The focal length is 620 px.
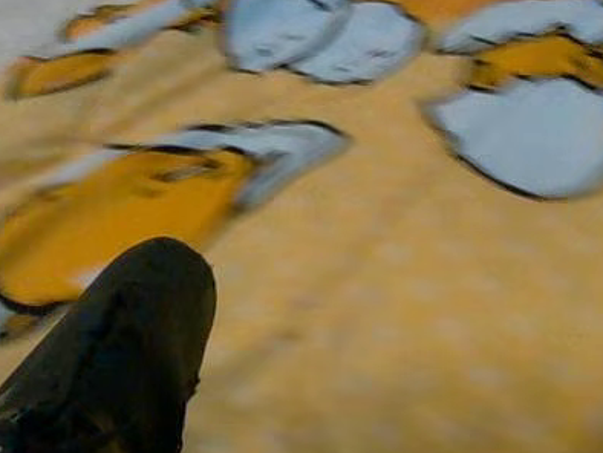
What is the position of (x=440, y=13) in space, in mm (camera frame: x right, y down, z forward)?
(110, -170, 488)

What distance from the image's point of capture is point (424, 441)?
233 mm

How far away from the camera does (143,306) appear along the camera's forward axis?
0.080m

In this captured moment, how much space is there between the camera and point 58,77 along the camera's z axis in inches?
18.34

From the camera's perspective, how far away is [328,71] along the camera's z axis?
1.464ft

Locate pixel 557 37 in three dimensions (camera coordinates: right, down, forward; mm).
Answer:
(175, -129, 409)

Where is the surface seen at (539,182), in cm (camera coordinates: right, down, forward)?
(12.1, -2.2, 30.7)

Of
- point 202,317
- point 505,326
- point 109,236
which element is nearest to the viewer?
point 202,317

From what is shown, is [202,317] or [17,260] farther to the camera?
[17,260]

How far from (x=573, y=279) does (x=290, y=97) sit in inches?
9.23

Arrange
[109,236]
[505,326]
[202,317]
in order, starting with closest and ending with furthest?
[202,317] < [505,326] < [109,236]

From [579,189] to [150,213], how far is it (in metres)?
0.226

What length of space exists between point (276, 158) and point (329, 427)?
17.0cm

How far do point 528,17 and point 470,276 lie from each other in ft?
0.864

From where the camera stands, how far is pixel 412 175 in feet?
1.086

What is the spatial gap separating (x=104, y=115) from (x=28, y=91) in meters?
0.057

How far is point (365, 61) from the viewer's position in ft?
1.460

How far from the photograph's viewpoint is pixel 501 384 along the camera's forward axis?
24.0 centimetres

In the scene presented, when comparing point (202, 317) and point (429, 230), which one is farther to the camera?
point (429, 230)

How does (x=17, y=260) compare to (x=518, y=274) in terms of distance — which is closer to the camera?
(x=518, y=274)

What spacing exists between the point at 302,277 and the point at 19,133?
0.803 ft

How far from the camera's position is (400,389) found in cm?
25.1

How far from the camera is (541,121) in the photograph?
34.4 centimetres
